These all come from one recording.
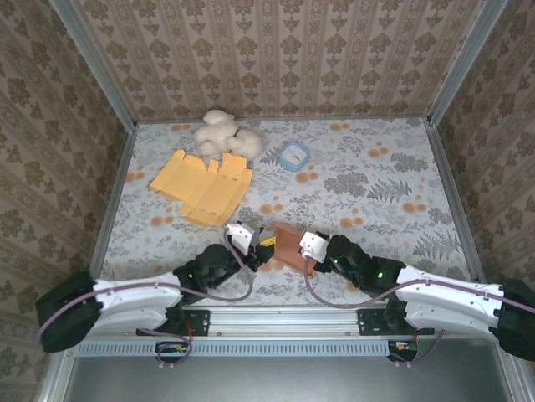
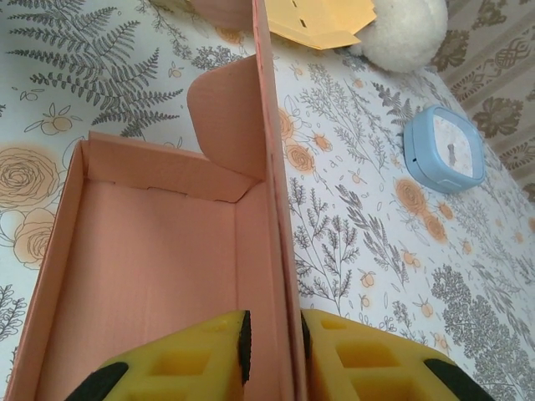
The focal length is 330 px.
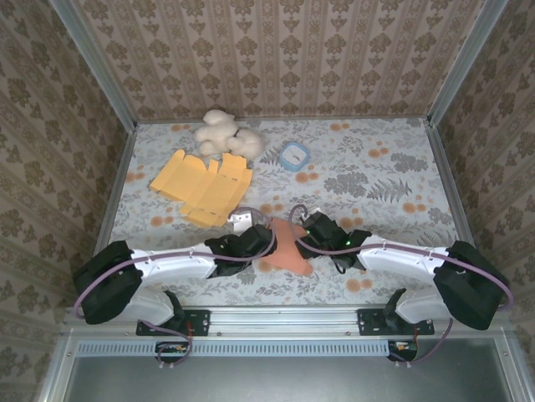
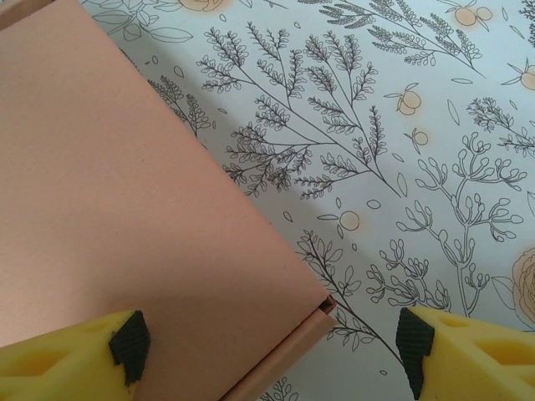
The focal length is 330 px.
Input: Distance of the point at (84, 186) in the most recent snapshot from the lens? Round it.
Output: I'd estimate 10 centimetres.
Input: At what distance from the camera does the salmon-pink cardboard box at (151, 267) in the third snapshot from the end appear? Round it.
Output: That's 19 centimetres.
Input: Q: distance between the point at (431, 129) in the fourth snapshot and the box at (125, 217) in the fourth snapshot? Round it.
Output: It comes to 14 centimetres.
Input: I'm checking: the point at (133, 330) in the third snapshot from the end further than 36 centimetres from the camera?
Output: No.
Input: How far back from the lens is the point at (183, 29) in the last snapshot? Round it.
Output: It's roughly 16 centimetres from the lens.
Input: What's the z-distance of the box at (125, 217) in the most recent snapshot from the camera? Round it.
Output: 10 centimetres.
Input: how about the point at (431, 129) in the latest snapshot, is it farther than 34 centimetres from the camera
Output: No.
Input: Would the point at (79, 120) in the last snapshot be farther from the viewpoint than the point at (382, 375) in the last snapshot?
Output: No.
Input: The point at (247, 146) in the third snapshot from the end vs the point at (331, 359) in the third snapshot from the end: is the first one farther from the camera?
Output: Yes.
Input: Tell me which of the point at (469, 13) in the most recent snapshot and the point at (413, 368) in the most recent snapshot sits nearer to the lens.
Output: Pretty sure it's the point at (413, 368) in the most recent snapshot.
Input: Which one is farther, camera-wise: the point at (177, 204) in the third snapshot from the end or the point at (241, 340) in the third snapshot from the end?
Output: It's the point at (177, 204) in the third snapshot from the end.
